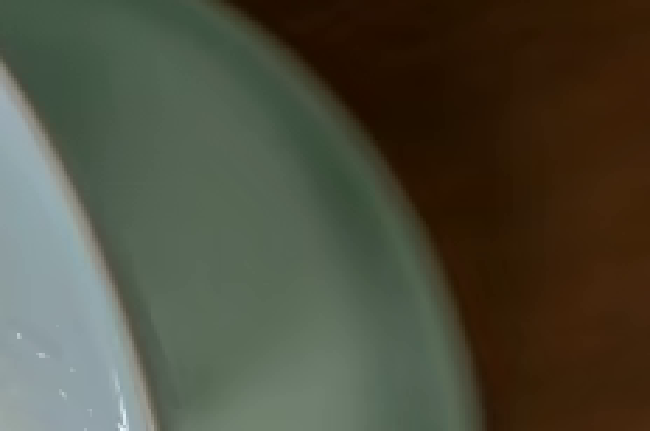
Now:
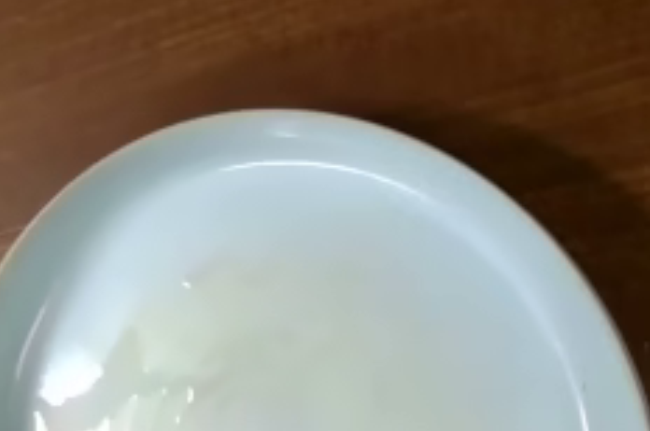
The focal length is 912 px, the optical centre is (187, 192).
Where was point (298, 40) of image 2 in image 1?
out of view
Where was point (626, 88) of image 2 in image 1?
out of view
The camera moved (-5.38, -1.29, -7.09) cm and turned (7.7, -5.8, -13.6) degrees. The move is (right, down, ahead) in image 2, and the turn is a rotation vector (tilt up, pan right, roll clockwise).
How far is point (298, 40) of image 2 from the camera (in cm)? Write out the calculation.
Match in image 1: out of view, so can't triangulate
Depth: about 26.8 cm
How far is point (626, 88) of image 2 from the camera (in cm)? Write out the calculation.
Match in image 1: out of view, so can't triangulate
Depth: about 23.2 cm
